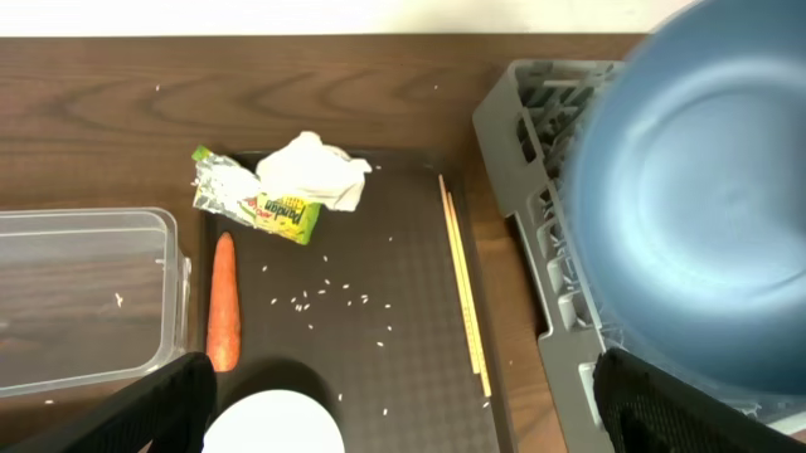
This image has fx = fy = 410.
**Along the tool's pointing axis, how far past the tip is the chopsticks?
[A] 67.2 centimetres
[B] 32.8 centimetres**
[B] 32.8 centimetres

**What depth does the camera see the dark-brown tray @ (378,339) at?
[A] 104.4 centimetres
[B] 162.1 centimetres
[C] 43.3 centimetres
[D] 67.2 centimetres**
[C] 43.3 centimetres

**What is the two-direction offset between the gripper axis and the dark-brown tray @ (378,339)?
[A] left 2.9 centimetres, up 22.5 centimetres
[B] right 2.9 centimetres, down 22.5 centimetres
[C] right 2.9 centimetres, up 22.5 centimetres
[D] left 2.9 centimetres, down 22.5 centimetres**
[D] left 2.9 centimetres, down 22.5 centimetres

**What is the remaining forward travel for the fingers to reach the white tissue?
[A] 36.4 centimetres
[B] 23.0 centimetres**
[A] 36.4 centimetres

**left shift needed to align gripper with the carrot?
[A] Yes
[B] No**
[A] Yes

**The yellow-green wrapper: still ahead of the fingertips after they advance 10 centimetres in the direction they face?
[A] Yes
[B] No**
[A] Yes

